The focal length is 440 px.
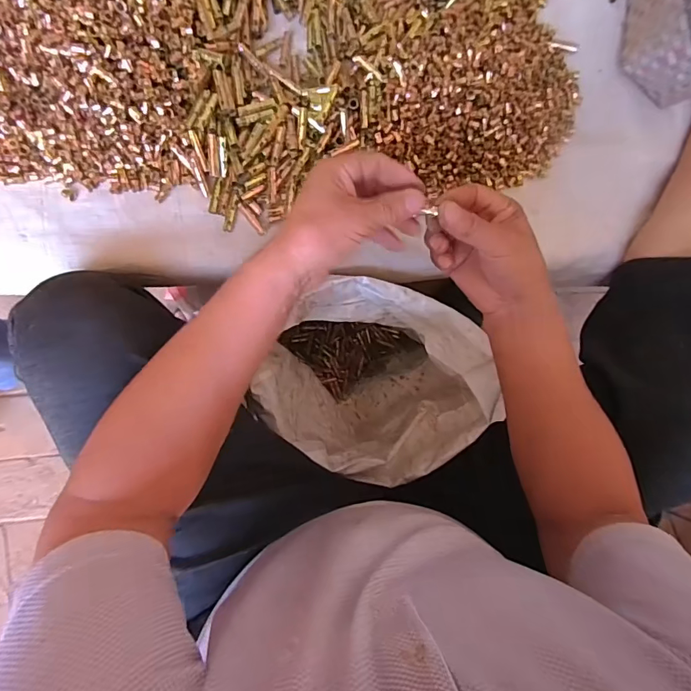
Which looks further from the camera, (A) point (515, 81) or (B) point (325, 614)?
(A) point (515, 81)

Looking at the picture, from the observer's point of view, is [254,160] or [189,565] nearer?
[189,565]

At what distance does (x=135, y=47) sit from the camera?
1.345 ft

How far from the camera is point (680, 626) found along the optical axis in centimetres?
27.2

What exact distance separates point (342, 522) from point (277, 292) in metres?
0.215

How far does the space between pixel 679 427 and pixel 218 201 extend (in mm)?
521

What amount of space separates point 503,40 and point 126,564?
0.605 metres

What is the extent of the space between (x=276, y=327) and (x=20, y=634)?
245mm

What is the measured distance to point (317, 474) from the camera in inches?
20.62

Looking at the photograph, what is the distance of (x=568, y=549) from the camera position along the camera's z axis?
0.416 metres

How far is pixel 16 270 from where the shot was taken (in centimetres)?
42.4

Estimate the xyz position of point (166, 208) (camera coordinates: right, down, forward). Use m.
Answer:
(-0.184, -0.141, 0.457)

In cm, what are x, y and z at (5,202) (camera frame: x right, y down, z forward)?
(-33.0, -13.9, 43.2)

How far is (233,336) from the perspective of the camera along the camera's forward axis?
0.344 metres

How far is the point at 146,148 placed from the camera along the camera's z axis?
43.9cm

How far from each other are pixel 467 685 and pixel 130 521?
0.232 meters

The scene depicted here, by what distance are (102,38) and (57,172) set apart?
129 mm

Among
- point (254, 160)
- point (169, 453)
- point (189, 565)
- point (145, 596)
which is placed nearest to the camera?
point (145, 596)

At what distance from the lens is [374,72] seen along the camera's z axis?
0.468 metres

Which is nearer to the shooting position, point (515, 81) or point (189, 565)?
point (189, 565)

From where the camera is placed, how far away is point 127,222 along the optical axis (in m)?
0.450

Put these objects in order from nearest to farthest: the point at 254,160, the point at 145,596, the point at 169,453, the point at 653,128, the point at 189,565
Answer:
the point at 145,596 → the point at 169,453 → the point at 189,565 → the point at 254,160 → the point at 653,128

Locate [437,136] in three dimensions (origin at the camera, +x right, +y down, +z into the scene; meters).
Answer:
(0.098, -0.225, 0.477)
